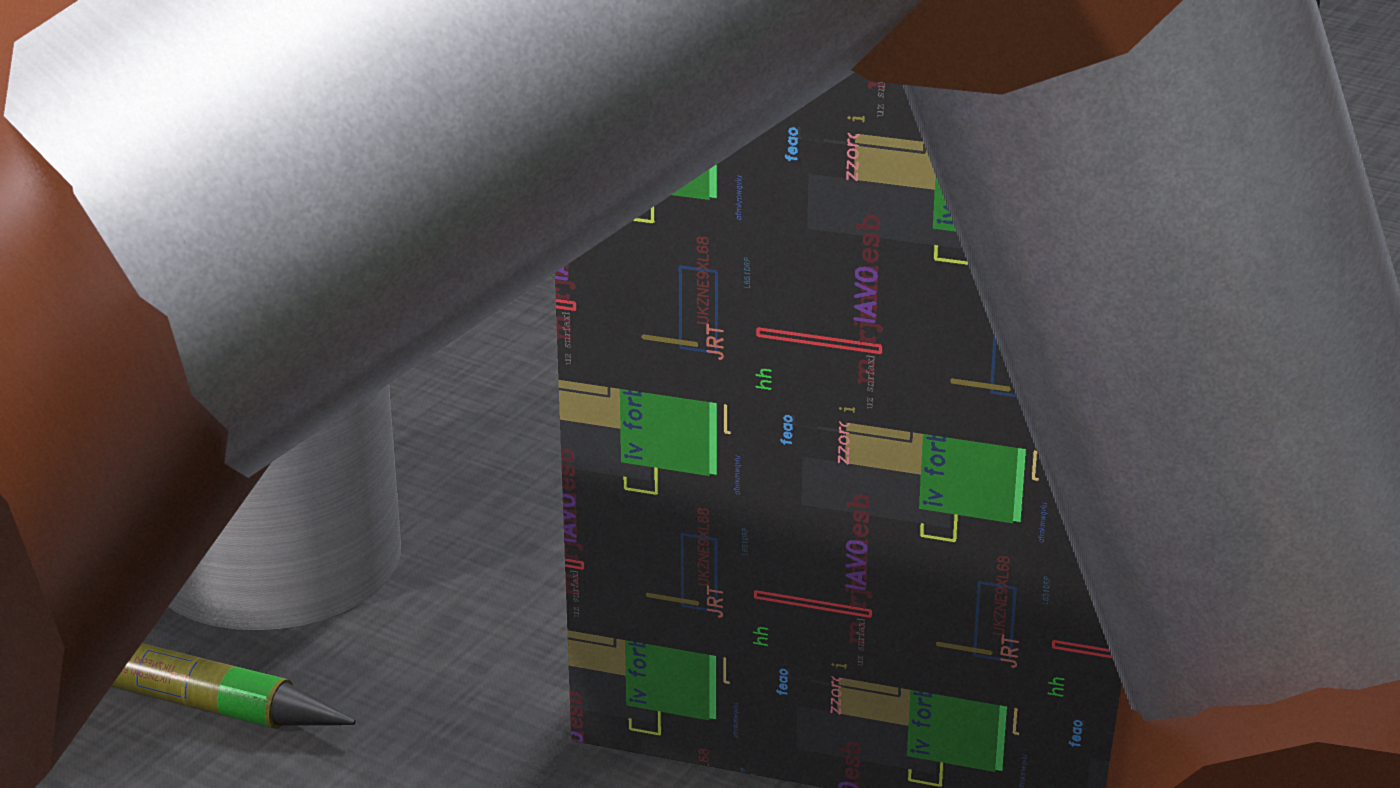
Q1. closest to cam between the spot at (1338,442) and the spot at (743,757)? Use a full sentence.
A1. Between the spot at (1338,442) and the spot at (743,757), the one closer to the camera is the spot at (1338,442).

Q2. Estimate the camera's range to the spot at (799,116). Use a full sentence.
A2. The distance from the camera to the spot at (799,116) is 644 mm.

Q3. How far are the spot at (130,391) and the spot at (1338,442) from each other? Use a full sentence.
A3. The vector from the spot at (130,391) to the spot at (1338,442) has a length of 253 mm.

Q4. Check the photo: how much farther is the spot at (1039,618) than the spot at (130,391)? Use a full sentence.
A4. How much farther the spot at (1039,618) is than the spot at (130,391) from the camera: 314 mm.

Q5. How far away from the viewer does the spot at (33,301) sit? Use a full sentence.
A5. Seen from the camera, the spot at (33,301) lies at a depth of 374 mm.

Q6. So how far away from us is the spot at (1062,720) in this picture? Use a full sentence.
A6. The distance from the camera to the spot at (1062,720) is 713 mm.

